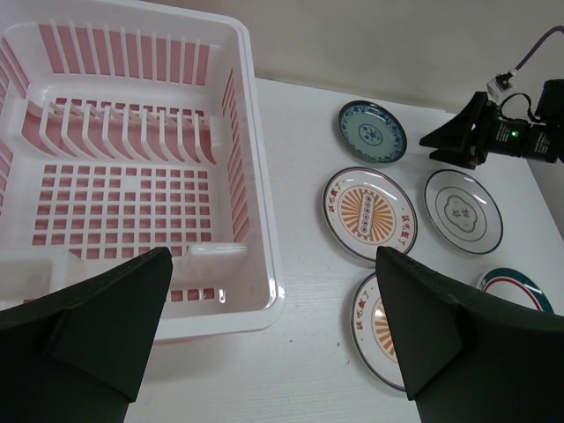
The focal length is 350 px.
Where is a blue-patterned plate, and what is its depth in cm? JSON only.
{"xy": [373, 132], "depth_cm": 68.8}
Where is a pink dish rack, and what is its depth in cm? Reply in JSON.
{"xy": [132, 150], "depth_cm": 46.9}
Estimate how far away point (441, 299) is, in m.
0.086
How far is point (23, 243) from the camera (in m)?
0.404
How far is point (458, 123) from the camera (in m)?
0.578
